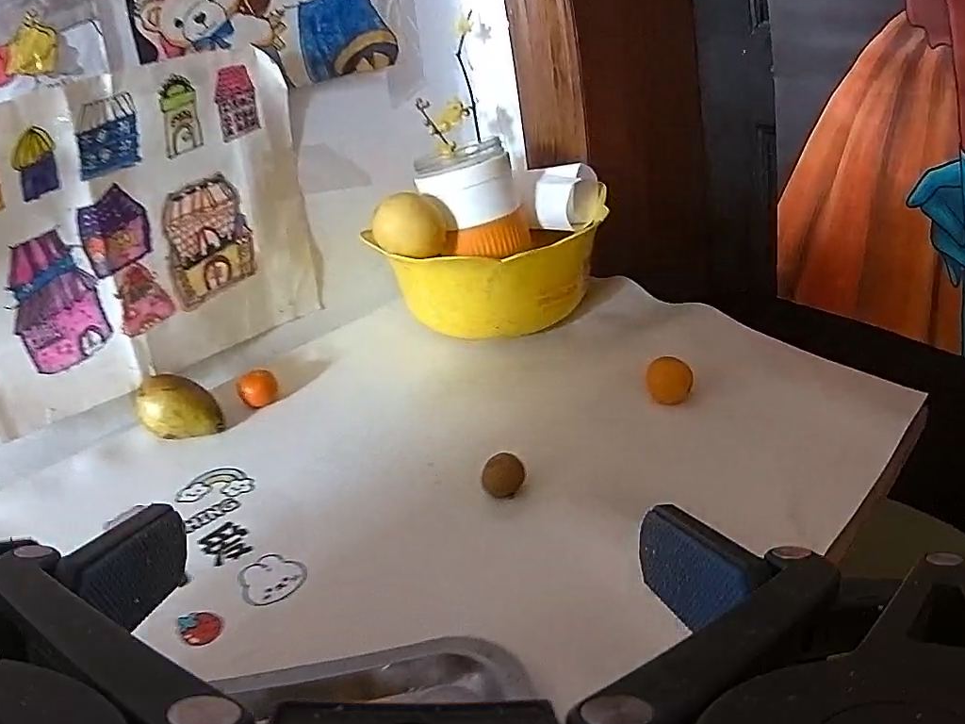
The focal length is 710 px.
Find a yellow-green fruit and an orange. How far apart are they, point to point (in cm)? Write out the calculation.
Yellow-green fruit: pixel (176, 408), depth ≈ 52.6 cm
Orange: pixel (254, 387), depth ≈ 56.6 cm
Gap in the image plane ≈ 5.6 cm
Depth gap = 56.6 - 52.6 = 4.0 cm
Distance = √(gap in the image plane² + depth gap²) = √(5.6² + 4.0²) = 6.9 cm
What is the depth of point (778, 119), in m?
0.655
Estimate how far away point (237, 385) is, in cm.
61.0
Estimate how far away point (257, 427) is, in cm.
54.8
